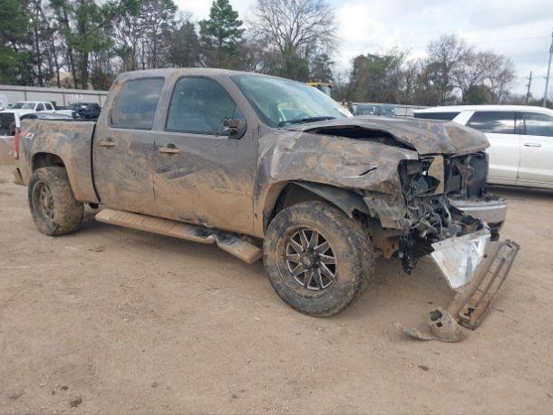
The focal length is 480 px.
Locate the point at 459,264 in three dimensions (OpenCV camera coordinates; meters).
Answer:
(1.34, 0.42, 3.52)

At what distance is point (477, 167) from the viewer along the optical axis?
181 inches

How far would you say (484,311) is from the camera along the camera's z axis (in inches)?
143

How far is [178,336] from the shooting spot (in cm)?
340

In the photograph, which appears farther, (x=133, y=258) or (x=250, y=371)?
(x=133, y=258)

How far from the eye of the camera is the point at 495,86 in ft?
198

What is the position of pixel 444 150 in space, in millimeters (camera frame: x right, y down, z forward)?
(1275, -430, 3626)

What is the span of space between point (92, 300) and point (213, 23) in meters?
55.1

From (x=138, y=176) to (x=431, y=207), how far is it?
279 centimetres

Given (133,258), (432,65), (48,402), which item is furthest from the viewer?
(432,65)

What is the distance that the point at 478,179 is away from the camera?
4571 millimetres

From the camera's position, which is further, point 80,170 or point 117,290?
point 80,170

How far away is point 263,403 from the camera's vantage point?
268 centimetres

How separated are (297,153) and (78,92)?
40.8 m

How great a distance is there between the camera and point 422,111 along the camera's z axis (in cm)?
994

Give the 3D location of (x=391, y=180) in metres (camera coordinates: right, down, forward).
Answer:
(0.78, -0.18, 3.26)

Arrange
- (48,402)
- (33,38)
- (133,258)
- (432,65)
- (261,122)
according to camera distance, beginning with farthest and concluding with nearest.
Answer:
1. (432,65)
2. (33,38)
3. (133,258)
4. (261,122)
5. (48,402)

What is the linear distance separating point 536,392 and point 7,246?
5.23 m

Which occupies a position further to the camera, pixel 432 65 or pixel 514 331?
pixel 432 65

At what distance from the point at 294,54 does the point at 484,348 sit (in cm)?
5549

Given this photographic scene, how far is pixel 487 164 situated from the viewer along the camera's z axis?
4678 millimetres

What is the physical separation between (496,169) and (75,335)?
26.3 feet

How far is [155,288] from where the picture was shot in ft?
13.9
